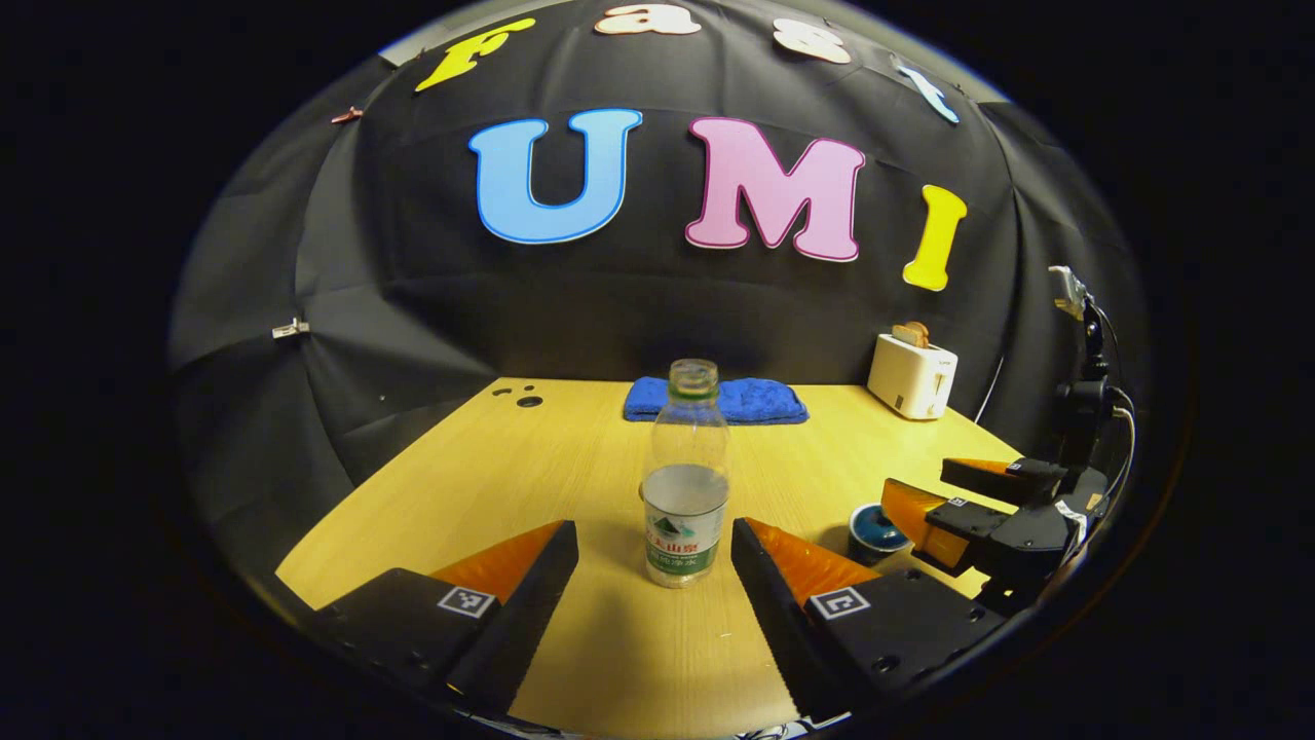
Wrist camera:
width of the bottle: 5 cm
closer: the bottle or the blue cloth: the bottle
